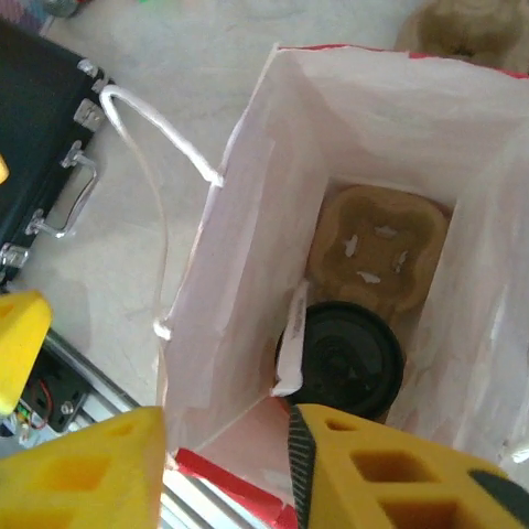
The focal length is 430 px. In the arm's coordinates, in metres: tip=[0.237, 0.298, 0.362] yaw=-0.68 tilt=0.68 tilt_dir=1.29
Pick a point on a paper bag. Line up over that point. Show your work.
Paper bag: pixel (238, 276)
Spot straight below the gripper: (325, 364)
Offset right in the image ≈ -0.036 m
Offset up in the image ≈ 0.052 m
Image right, in the arm's axes = (cos(yaw), sin(yaw)) = (cos(-0.68), sin(-0.68)) = (0.778, -0.629)
Image up, in the arm's axes = (-sin(yaw), cos(yaw)) = (0.629, 0.778)
Move = offset right × image right + offset up × image up = -0.036 × (0.778, -0.629) + 0.052 × (0.629, 0.778) = (0.005, 0.063) m
Goal = tip + move = (0.237, 0.298) + (0.005, 0.063) = (0.242, 0.361) m
Length of the move = √(0.005² + 0.063²) = 0.063 m
Already lined up (within 0.02 m)? 0.063 ≥ 0.02, so no
